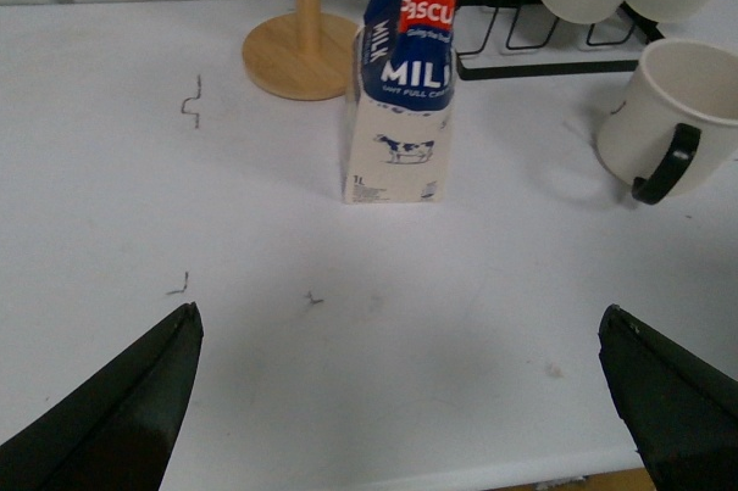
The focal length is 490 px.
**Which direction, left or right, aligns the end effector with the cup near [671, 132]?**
Pretty sure it's right.

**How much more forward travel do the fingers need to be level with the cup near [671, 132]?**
23.3cm along the approach axis.

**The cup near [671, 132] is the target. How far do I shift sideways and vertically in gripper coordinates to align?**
It's 21.3cm right and 5.2cm down in the gripper's frame.

